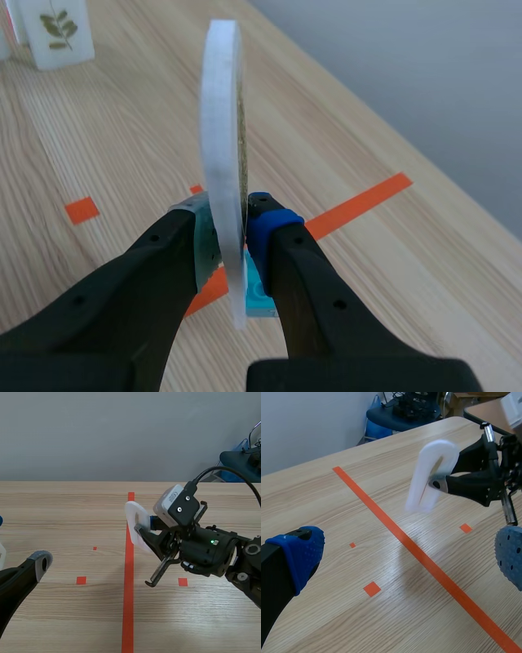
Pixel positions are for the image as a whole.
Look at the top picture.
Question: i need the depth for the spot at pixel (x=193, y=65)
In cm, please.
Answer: 40.7 cm

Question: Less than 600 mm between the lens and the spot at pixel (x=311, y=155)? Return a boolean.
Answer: true

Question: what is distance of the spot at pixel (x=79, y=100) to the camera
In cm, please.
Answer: 31.7 cm

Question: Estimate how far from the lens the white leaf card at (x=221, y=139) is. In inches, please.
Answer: 2.9 in

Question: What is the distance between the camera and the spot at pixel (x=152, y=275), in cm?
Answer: 7.9 cm

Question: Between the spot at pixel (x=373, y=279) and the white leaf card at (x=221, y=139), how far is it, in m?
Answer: 0.245 m

